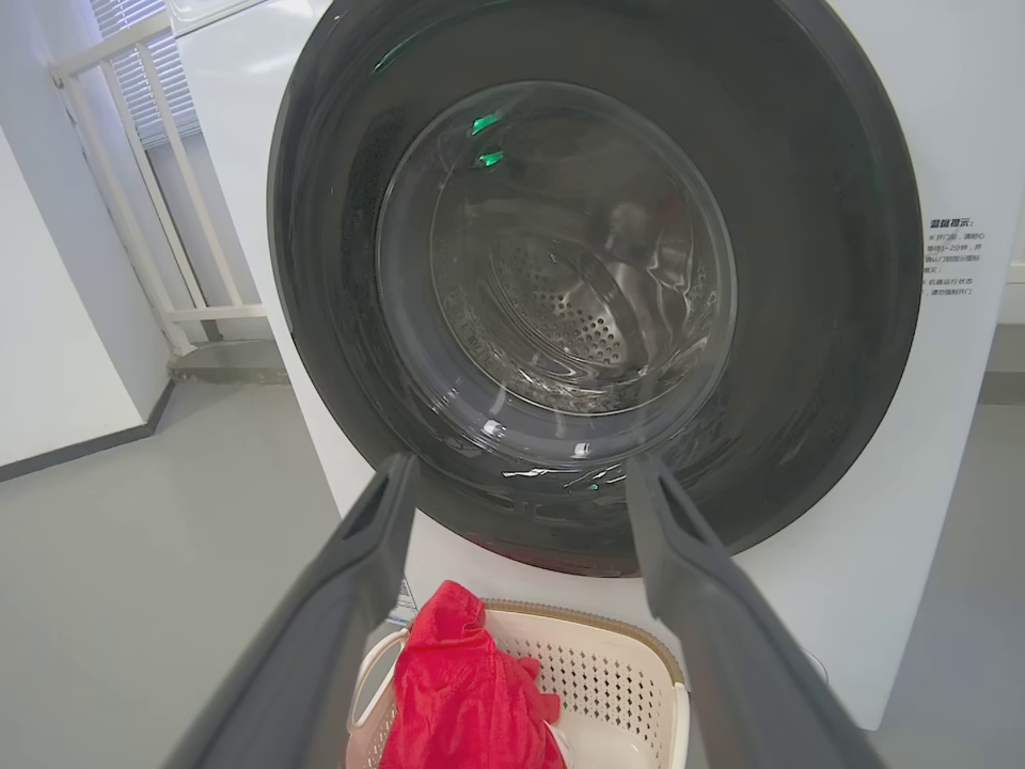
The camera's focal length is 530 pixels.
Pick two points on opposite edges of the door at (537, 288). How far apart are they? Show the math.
Physical size ≈ 45.7 cm
Opposite edges: (280, 288), (920, 288)
Apparent size = 920 - 280 = 640 px
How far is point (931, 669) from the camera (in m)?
0.54
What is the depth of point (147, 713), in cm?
64.1
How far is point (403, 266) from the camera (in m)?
0.45
